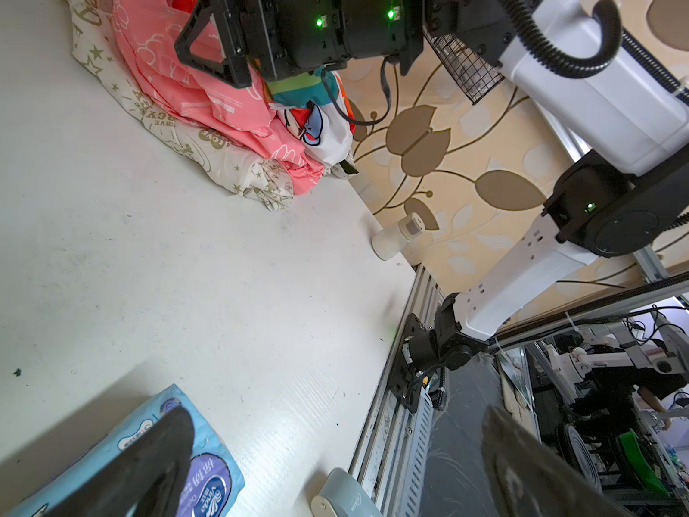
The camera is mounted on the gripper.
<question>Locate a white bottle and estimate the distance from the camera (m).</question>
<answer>395,233, 0.625m</answer>
